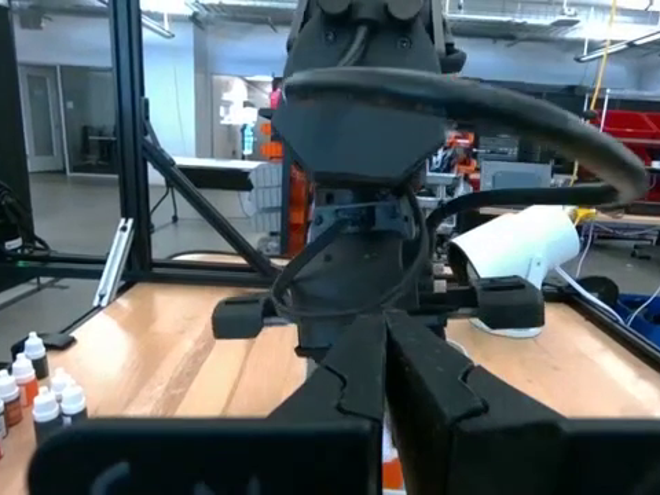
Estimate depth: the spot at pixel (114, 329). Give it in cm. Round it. 58
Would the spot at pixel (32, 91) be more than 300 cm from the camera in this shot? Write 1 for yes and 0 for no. 1
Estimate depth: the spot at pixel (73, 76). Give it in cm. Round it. 457
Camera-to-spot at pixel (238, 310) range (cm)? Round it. 26
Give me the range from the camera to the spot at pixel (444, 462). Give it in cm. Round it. 6
